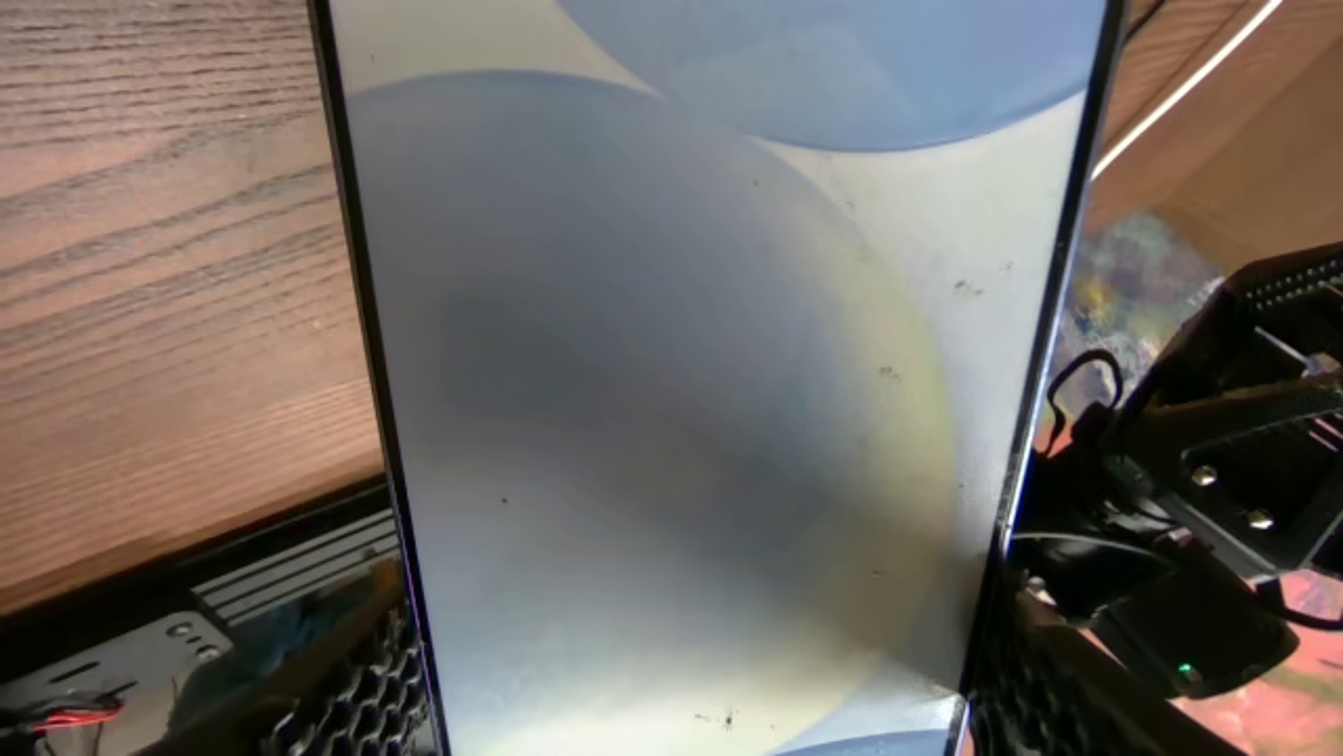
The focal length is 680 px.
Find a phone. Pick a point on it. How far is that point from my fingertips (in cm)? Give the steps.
Where the fingertips would meet: pixel (666, 621), depth ≈ 9.5 cm
Phone: pixel (710, 208), depth ≈ 7.0 cm
Forward = object depth - fingertip depth = 7.0 - 9.5 = -2.5 cm
Right of the fingertips ≈ 0.5 cm
Down from the fingertips ≈ -5.1 cm
Distance = √(forward² + right² + down²) = √((-2.5)² + 0.5² + (-5.1)²) = 5.7 cm
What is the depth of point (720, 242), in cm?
7.2
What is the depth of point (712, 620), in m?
0.089
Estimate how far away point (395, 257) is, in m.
0.071
